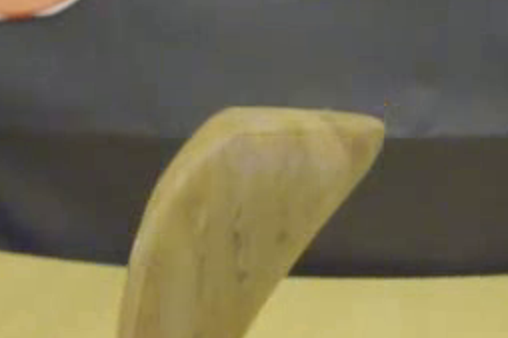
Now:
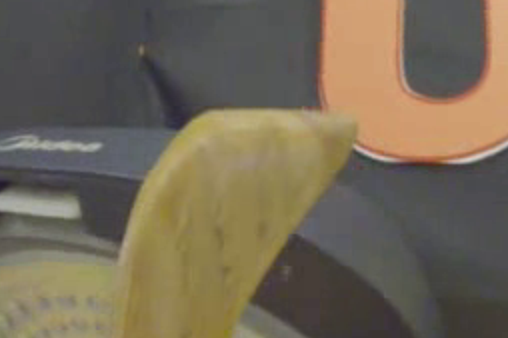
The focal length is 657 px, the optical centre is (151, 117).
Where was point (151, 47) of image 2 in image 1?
out of view
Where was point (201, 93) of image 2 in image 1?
out of view
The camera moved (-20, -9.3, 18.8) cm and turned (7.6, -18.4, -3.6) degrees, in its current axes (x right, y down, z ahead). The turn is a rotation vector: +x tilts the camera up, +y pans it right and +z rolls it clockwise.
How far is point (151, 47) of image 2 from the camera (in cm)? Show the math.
Same point in image 1: out of view, so can't triangulate
Estimated depth ≈ 106.6 cm
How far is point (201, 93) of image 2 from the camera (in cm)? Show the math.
Same point in image 1: out of view, so can't triangulate
Estimated depth ≈ 98.2 cm
